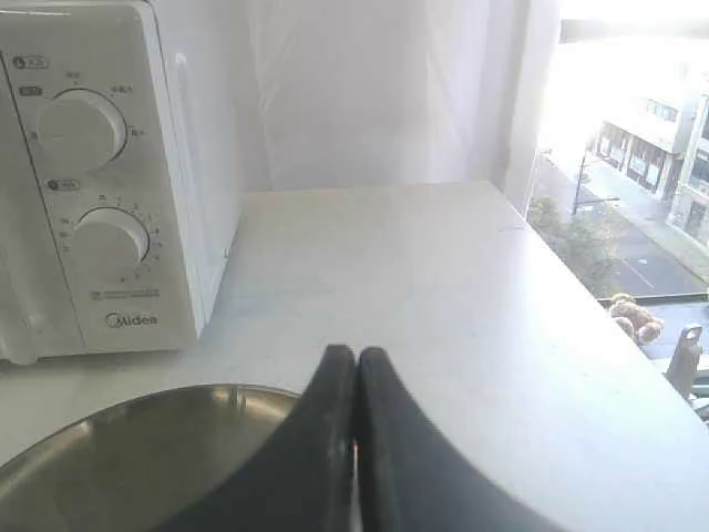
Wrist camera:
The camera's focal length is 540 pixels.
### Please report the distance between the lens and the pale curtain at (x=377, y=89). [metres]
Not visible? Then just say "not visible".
0.788 m

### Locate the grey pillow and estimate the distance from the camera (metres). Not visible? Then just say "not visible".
not visible

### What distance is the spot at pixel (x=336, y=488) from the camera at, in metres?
0.069 m

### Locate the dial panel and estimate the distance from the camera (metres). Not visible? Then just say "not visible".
(x=93, y=188), 0.380 m

